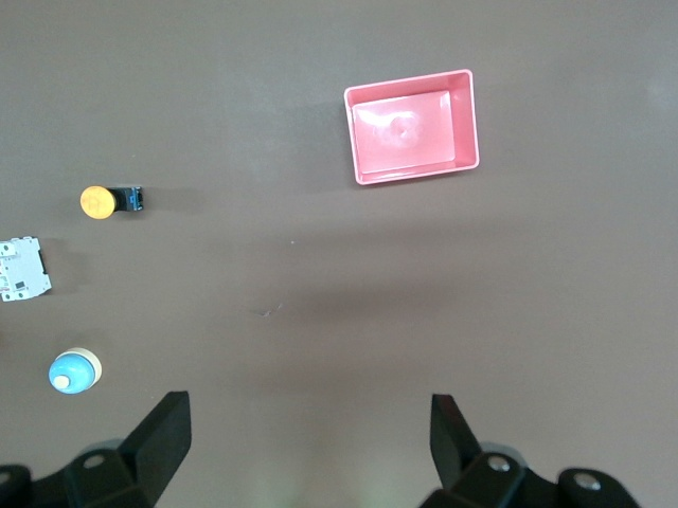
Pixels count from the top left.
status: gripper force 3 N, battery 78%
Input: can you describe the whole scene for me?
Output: a pink rectangular bin sits empty on a plain grey surface, up and to the right of center. along the left side there's a small dark object with a round yellow top, a white piece partly cut off by the edge, and a round blue and white item. two black gripper fingers poke in from the bottom.
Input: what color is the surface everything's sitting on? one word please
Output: grey
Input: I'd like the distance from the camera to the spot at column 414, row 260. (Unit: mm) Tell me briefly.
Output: It's roughly 570 millimeters from the lens.
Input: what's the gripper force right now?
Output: the gripper force is 3 N.
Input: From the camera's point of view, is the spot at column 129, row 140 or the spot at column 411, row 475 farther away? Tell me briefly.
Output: The spot at column 411, row 475 lies farther out.
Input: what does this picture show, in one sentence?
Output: it's a view past a robot's black gripper fingers of a grey surface with an empty pink bin and a few small objects off to the left.
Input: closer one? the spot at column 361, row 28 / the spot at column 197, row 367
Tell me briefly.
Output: the spot at column 361, row 28
